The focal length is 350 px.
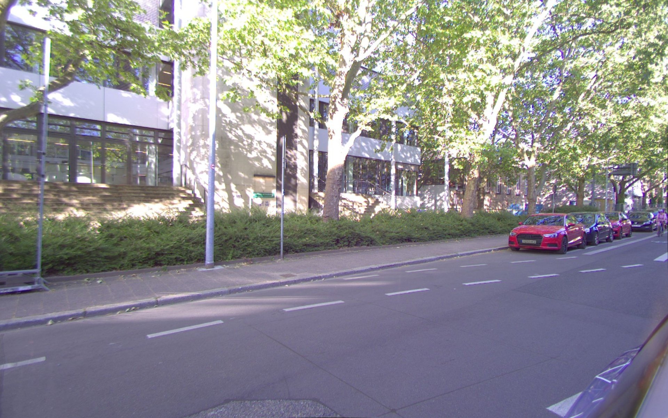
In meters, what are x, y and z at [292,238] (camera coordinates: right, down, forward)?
(-1.06, 0.92, 9.88)

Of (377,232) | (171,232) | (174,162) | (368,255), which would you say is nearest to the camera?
(171,232)

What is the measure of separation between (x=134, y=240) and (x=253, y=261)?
2.69 metres

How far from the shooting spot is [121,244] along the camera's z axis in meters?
7.55

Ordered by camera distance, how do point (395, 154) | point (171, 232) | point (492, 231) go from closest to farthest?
point (171, 232), point (492, 231), point (395, 154)

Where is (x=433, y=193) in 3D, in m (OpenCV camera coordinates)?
(13.21, -1.37, 43.98)

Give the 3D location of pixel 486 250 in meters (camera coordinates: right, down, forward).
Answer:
(5.77, 1.61, 12.73)

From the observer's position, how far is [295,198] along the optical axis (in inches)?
761

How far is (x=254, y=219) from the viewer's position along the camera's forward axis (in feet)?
34.5

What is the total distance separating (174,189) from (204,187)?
1.31m

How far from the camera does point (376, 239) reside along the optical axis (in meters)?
12.0

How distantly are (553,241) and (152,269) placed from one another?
1232 cm

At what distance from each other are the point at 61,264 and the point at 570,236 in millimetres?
14931

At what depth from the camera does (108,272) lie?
685 centimetres

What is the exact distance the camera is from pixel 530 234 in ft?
40.7

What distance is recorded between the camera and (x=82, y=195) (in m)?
13.0

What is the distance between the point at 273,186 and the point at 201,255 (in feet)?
34.4

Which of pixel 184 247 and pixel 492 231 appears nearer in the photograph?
pixel 184 247

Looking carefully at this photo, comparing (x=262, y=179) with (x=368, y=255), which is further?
(x=262, y=179)

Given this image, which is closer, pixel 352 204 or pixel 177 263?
pixel 177 263

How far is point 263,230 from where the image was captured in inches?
379

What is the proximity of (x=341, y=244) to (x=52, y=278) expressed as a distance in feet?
23.6

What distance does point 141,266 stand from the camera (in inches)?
288
